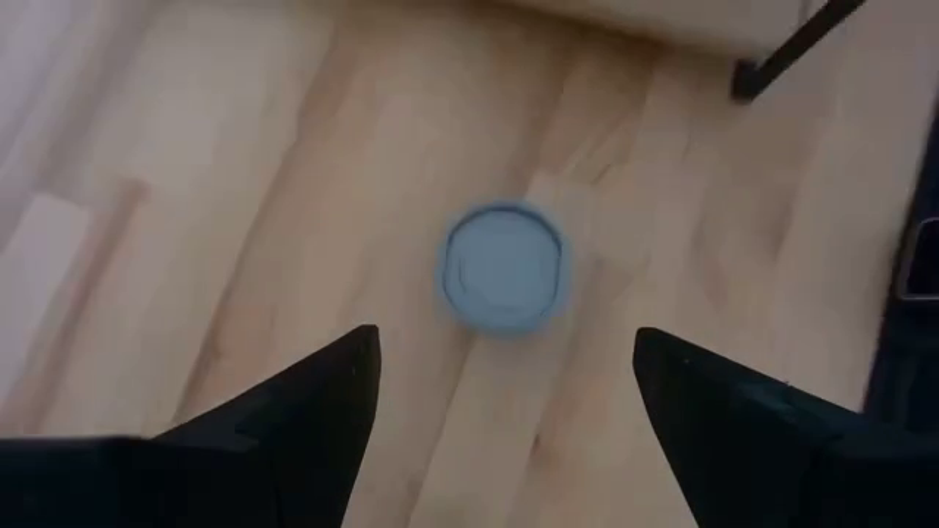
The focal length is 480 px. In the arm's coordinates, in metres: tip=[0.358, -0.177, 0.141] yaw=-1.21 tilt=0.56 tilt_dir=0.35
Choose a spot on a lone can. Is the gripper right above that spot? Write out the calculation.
Lone can: at (502, 267)
Where the gripper would land: (492, 363)
Error right in the picture ≈ 0.004 m
Error up in the picture ≈ 0.045 m
Picture right, in the arm's axes = (cos(yaw), sin(yaw)) = (cos(-1.21), sin(-1.21)) = (0.353, -0.936)
Picture up, in the arm's axes = (-sin(yaw), cos(yaw)) = (0.936, 0.353)
Move = error right × picture right + error up × picture up = 0.004 × (0.353, -0.936) + 0.045 × (0.936, 0.353) = (0.044, 0.012) m
Target = tip + move = (0.358, -0.177) + (0.044, 0.012) = (0.402, -0.165) m
Distance to move = √(0.044² + 0.012²) = 0.046 m
Lined up (within 0.02 m)? 0.046 ≥ 0.02, so no
